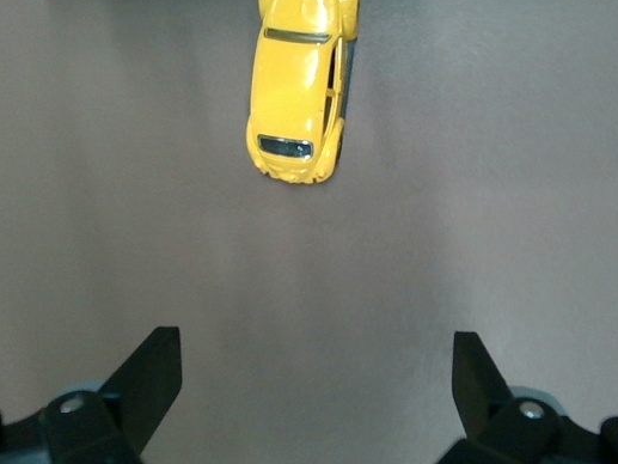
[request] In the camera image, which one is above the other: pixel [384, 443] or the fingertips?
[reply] The fingertips.
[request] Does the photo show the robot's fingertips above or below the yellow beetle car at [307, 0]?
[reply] Below.
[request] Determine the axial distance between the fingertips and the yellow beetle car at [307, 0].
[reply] 57mm.
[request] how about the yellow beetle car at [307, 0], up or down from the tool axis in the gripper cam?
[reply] Up.
